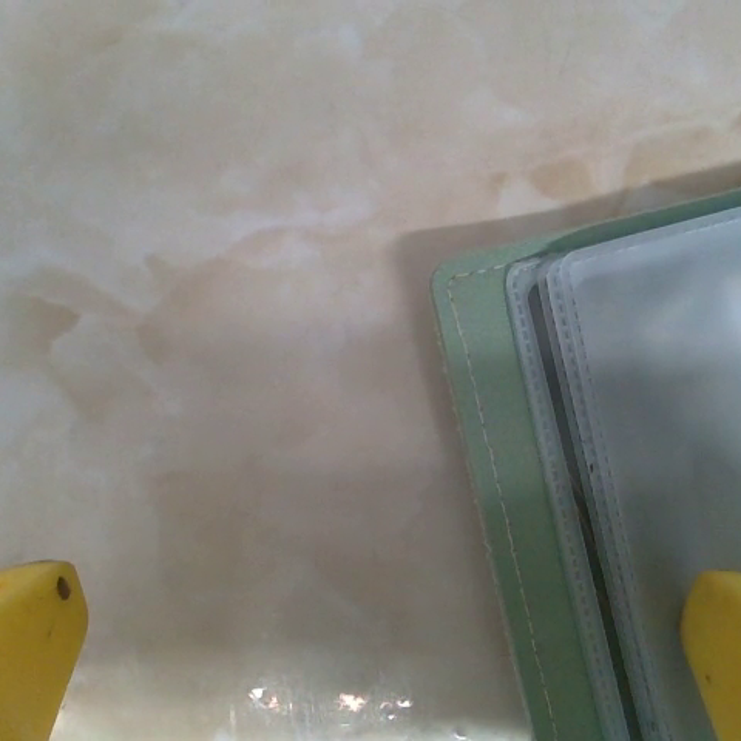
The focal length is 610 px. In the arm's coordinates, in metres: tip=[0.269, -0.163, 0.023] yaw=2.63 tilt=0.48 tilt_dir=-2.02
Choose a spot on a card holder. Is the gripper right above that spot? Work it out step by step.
Card holder: pixel (493, 508)
Where the gripper would land: (386, 571)
Offset right in the picture ≈ 0.018 m
Offset up in the picture ≈ 0.011 m
Picture right, in the arm's axes = (cos(yaw), sin(yaw)) = (cos(2.63), sin(2.63)) = (-0.872, 0.490)
Picture up, in the arm's axes = (-sin(yaw), cos(yaw)) = (-0.490, -0.872)
Move = offset right * picture right + offset up * picture up = 0.018 * (-0.872, 0.490) + 0.011 * (-0.490, -0.872) = (-0.021, -0.001) m
Target = tip + move = (0.269, -0.163) + (-0.021, -0.001) = (0.248, -0.164) m
Distance to move = sqrt((-0.021)^2 + (-0.001)^2) = 0.021 m
Lined up (within 0.02 m)? 0.021 >= 0.02, so no
